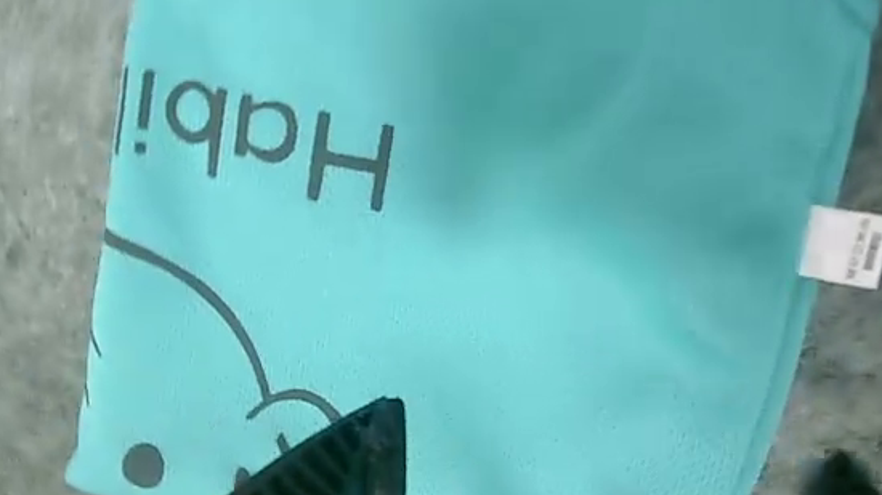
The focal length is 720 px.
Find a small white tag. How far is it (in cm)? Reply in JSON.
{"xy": [847, 244], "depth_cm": 15.9}
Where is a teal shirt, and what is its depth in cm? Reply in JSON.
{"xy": [534, 241], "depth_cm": 16.5}
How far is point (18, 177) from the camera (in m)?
0.182
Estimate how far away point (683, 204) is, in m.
0.158
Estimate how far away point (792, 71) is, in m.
0.150
